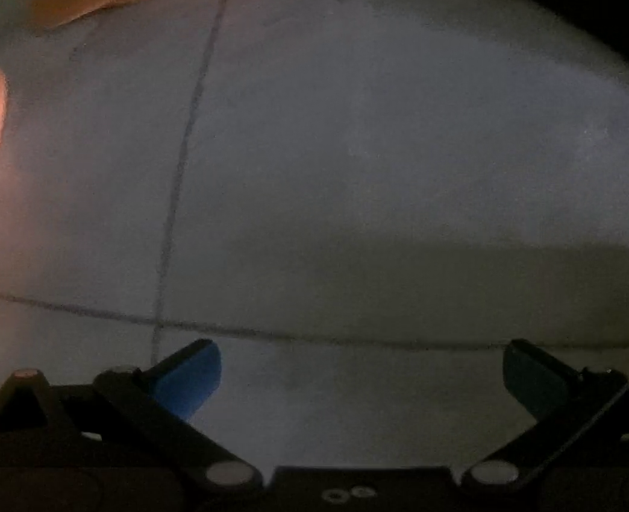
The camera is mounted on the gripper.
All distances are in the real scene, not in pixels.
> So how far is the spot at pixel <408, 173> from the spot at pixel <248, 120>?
100 mm
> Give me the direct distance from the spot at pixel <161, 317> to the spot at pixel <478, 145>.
204 mm
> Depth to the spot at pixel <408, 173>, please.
240 mm
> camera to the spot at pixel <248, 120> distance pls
259 mm
